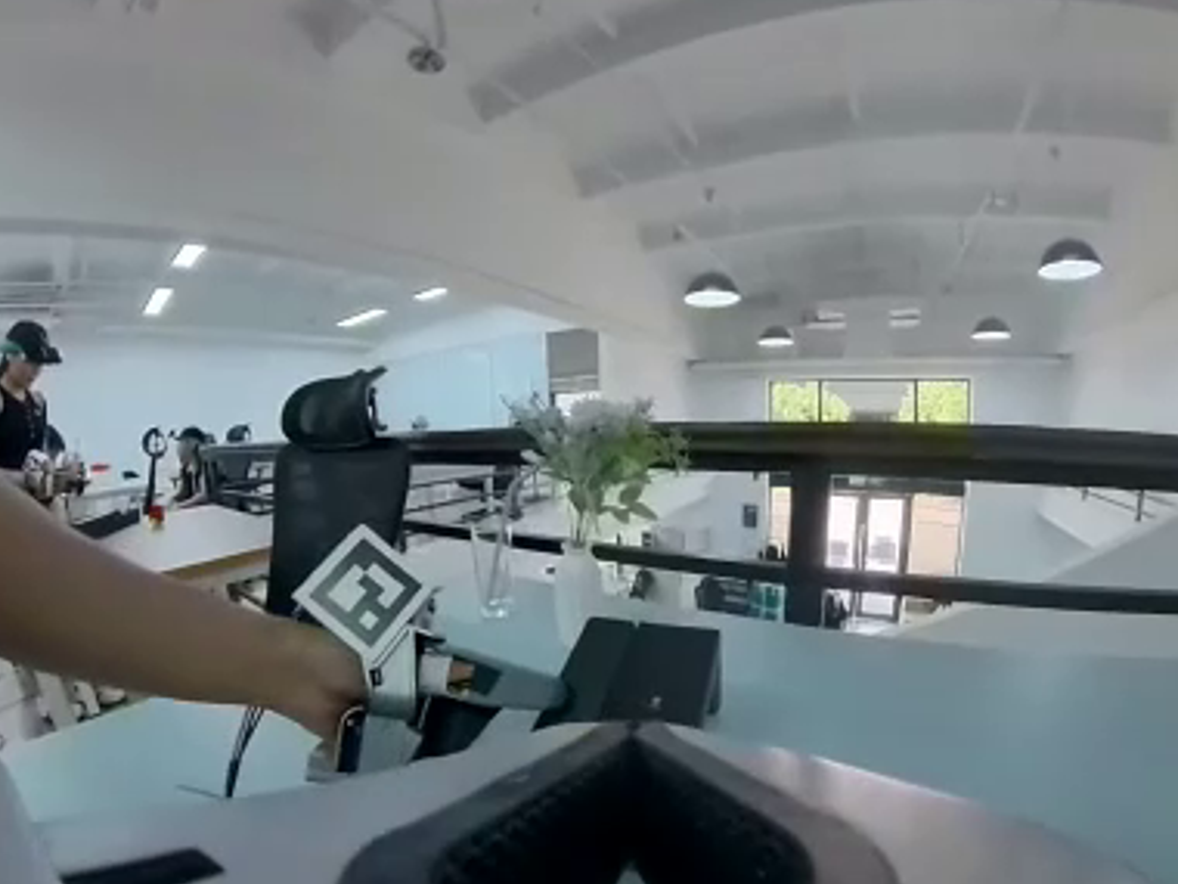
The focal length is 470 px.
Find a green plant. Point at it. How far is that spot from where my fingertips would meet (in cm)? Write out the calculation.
Where the fingertips would meet: at (615, 715), depth ≈ 10.7 cm
Green plant: at (599, 448), depth ≈ 55.7 cm
Ahead = object depth - fingertip depth = 55.7 - 10.7 = 45.0 cm
Right of the fingertips ≈ -4.7 cm
Down from the fingertips ≈ -11.0 cm
Distance = √(ahead² + right² + down²) = √(45.0² + (-4.7)² + (-11.0)²) = 46.6 cm
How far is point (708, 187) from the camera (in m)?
4.485
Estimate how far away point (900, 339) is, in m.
6.008
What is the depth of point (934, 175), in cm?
365.5
